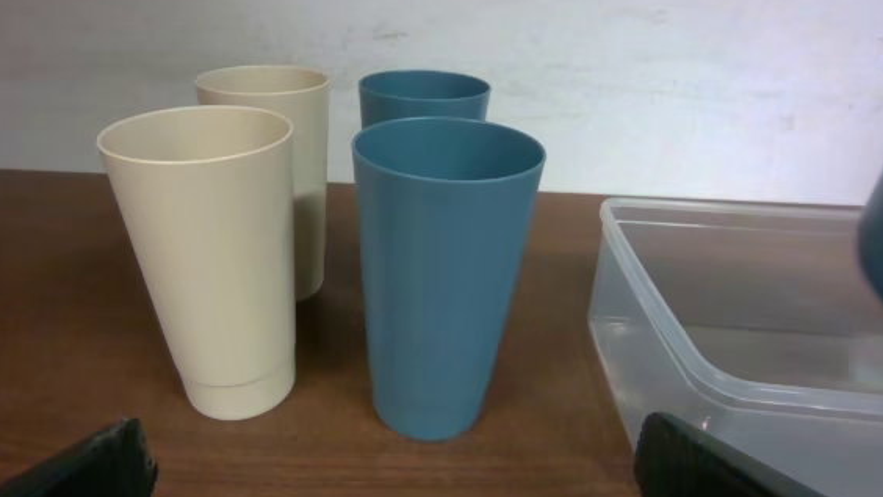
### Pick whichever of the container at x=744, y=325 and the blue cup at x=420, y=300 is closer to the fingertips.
blue cup

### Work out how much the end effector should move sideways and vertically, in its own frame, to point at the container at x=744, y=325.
26.7 cm right; 14.3 cm down

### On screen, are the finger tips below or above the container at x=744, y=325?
below

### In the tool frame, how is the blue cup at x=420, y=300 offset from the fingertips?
1.0 cm right; 4.8 cm down; 13.5 cm forward

